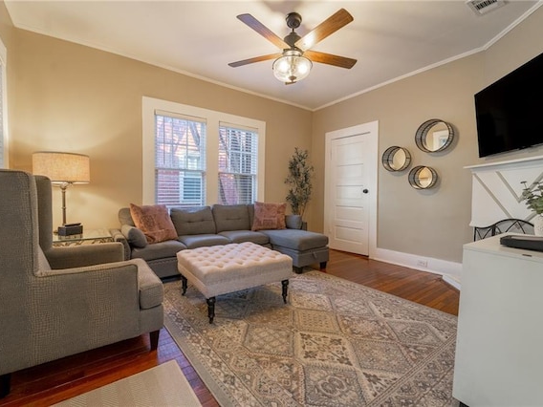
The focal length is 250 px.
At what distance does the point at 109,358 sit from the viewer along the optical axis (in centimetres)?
159

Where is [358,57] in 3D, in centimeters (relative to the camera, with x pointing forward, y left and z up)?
(315, -114, 189)

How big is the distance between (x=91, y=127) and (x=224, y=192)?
198cm

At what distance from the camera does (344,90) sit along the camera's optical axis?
4.20 meters

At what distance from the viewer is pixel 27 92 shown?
109 inches

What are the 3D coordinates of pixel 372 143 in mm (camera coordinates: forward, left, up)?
(4070, -1703, 1005)

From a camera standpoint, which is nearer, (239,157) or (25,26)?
(25,26)

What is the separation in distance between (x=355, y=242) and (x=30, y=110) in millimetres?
4779

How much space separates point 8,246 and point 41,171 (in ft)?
5.34

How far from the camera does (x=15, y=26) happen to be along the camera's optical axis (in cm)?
270

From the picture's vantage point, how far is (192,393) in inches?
51.4

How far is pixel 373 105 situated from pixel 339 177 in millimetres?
1342

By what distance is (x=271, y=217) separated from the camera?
13.1ft

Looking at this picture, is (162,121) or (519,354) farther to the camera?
(162,121)

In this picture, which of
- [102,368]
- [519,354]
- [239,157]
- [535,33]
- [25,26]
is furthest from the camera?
[239,157]

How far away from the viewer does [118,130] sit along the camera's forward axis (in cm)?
330

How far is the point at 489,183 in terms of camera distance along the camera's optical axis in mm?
2567

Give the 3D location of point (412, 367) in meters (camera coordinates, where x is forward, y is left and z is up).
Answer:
(1.49, -0.87, -1.01)

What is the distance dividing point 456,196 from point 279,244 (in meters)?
2.42

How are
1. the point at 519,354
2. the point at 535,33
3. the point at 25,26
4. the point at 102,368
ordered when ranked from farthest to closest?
the point at 25,26
the point at 535,33
the point at 102,368
the point at 519,354

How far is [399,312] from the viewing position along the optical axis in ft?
7.14

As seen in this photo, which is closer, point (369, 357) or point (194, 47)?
point (369, 357)

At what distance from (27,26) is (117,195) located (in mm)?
1988
